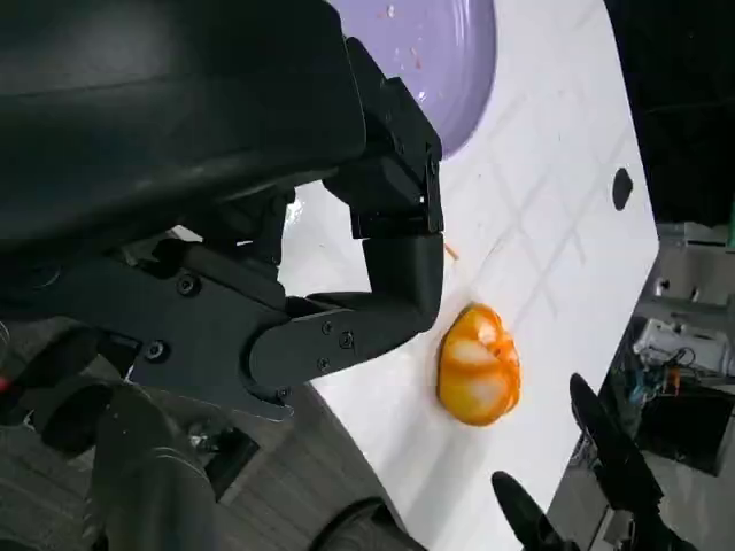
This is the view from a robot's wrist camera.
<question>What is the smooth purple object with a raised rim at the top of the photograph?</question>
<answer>It appears to be a plate or shallow dish.</answer>
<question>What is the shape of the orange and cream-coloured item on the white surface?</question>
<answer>It is a rounded, somewhat irregular oval lump.</answer>
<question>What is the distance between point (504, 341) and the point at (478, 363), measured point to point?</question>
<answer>1.6 inches.</answer>
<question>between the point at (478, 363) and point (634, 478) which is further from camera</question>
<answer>The point at (478, 363).</answer>
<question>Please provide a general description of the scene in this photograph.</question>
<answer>Black robotic gripper parts extend over a white work surface, on which a glossy orange and cream-coloured item rests near a purple dish. Beyond the surface, a dark and cluttered floor area is visible, with assorted equipment to the right.</answer>
